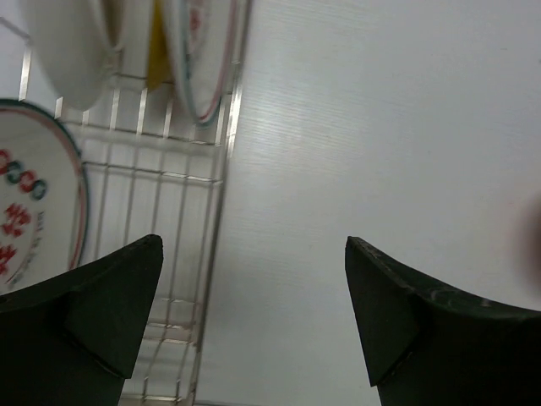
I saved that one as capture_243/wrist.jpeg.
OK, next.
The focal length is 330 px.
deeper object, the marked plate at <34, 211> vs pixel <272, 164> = pixel <272, 164>
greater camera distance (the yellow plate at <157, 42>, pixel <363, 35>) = pixel <363, 35>
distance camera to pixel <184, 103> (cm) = 20.5
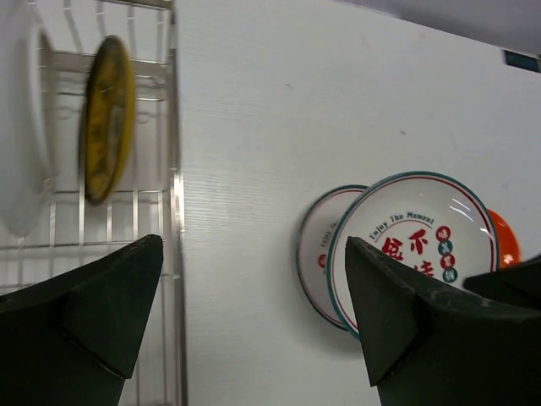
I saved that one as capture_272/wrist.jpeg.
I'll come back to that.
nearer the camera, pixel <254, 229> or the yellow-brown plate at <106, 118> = yellow-brown plate at <106, 118>
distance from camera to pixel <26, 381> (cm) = 6.9
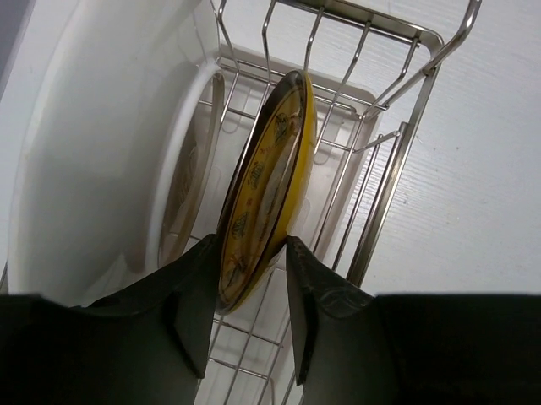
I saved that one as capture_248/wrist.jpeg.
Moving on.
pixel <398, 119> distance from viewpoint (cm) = 29.8
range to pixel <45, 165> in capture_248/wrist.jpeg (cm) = 8.2
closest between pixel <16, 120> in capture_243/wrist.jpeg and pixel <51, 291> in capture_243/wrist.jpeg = pixel <51, 291> in capture_243/wrist.jpeg
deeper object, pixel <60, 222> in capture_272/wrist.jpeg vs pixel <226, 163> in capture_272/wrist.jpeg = pixel <226, 163> in capture_272/wrist.jpeg
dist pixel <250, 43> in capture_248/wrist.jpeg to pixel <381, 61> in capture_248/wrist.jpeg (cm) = 11.9
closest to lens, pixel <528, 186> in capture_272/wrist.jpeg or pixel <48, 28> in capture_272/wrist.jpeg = pixel <48, 28> in capture_272/wrist.jpeg
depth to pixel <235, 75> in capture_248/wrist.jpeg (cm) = 28.9
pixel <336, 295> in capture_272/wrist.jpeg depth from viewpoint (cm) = 32.8
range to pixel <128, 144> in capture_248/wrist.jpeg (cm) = 10.6
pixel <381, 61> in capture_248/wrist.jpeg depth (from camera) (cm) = 29.7
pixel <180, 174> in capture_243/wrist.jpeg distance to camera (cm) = 36.1
